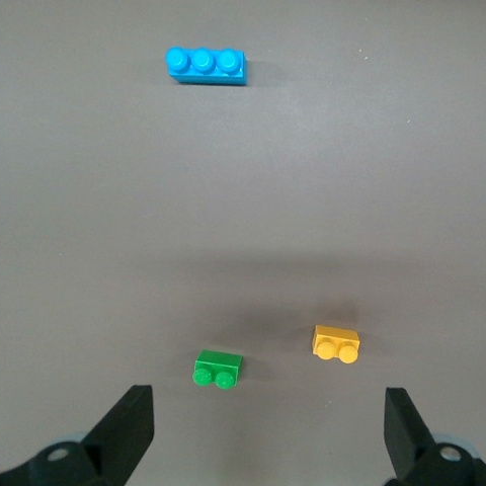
Which side of the small orange-yellow two-stud plastic block at (331, 341), left or right from the camera's view, is farther from the green two-stud brick at (219, 369) for a hand to reach in?
=> right
On a round trip from its current spot to the small orange-yellow two-stud plastic block at (331, 341) and back, does the gripper's return leg head left in the camera view?
=> yes
If the camera were rotated 180 degrees about its viewing axis, would the blue three-stud brick at (196, 66) appear to the right of the gripper?
=> yes
If a scanner read this picture from top to bottom, which of the blue three-stud brick at (196, 66) or the green two-stud brick at (219, 369) would get scanned last?
=> the green two-stud brick
